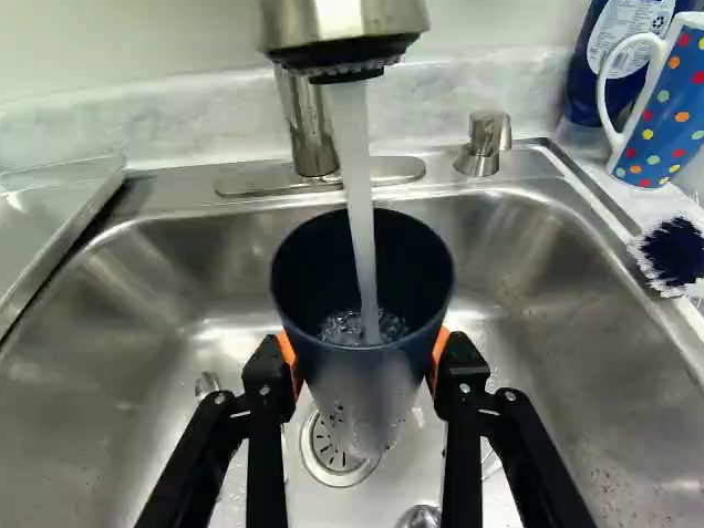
From the lens, the blue bottle at 617,58 is about 10.1 inches away.
The distance from the camera to point 519,183 is 11.9 inches.
Measured from the camera, the soap pump at 482,144 is 11.8 inches away.
Straight-line distance, the blue bottle at 617,58 to point 519,183: 5.9 inches.
Out of the faucet at 340,26 and point 376,436, closest to the camera is the faucet at 340,26.
Point 631,318 and point 503,122 differ in depth, and the closer of them is point 631,318.
